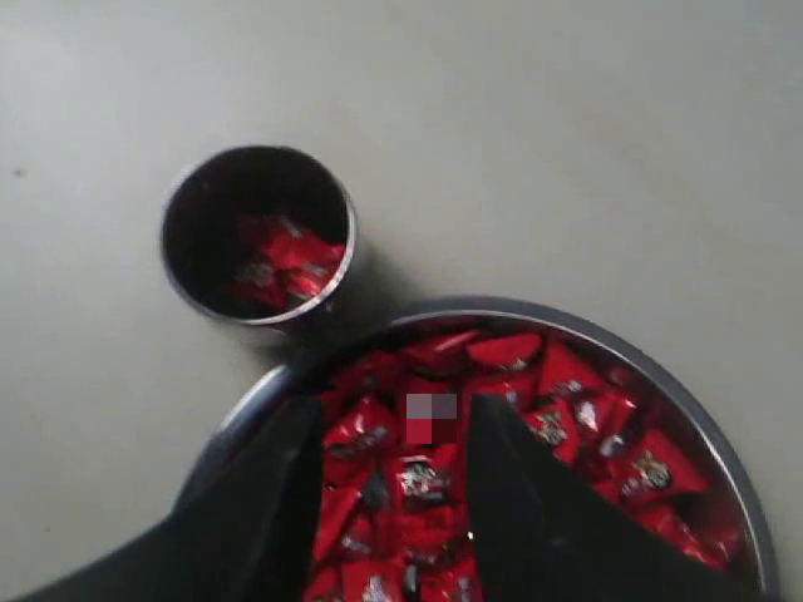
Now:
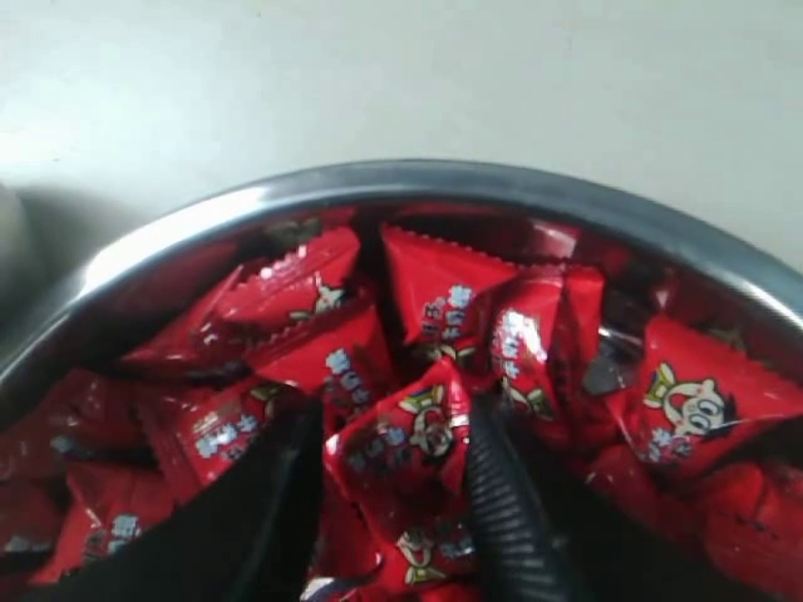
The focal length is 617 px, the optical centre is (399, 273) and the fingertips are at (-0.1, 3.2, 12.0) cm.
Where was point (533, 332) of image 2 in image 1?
[594, 414]
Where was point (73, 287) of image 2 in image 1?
[390, 318]
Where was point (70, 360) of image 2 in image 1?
[376, 345]
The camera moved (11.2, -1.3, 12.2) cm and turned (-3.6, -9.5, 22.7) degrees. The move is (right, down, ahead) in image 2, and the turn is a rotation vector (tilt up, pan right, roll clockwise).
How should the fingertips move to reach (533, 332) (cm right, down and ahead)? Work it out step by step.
Match in image 1: (594, 414)
Lens distortion: small
With the camera's turn undone = (594, 414) rotated by (3.6, 9.5, -22.7) degrees = (745, 271)
Shift in x = 745 − 533 = 212 px
Pixels from centre = 745 − 399 = 346 px
Depth = (focal length × move right − pixels from centre × move ahead) / shift = (617 × 11.2 − 346 × 12.2) / 212 = (6910.4 − 4221.2) / 212 = 2689.2 / 212 = 12.7 cm
Right of the camera = (x − centre x) × depth / focal length = (533 − 399) × 12.7 / 617 = 2.8 cm
Down from the camera = (y − centre y) × depth / focal length = (332 − 273) × 12.7 / 617 = 1.2 cm
Offset = (right, down, depth) − fingertips = (2.8, 1.2, 12.7) − (-0.1, 3.2, 12.0) = (2.9, -2.0, 0.7) cm
Would the fingertips close on that exact spot? maybe
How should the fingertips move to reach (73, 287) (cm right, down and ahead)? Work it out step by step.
Match in image 1: (390, 318)
Lens distortion: small
With the camera's turn undone = (390, 318) rotated by (3.6, 9.5, -22.7) degrees = (501, 260)
Shift in x = 501 − 73 = 428 px
Pixels from centre = 501 − 399 = 102 px
Depth = (focal length × move right − pixels from centre × move ahead) / shift = (617 × 11.2 − 102 × 12.2) / 428 = (6910.4 − 1244.4) / 428 = 5666 / 428 = 13.2 cm
Right of the camera = (x − centre x) × depth / focal length = (73 − 399) × 13.2 / 617 = -7.0 cm
Down from the camera = (y − centre y) × depth / focal length = (287 − 273) × 13.2 / 617 = 0.3 cm
Offset = (right, down, depth) − fingertips = (-7.0, 0.3, 13.2) − (-0.1, 3.2, 12.0) = (-6.9, -2.9, 1.2) cm
Would the fingertips close on that exact spot? no
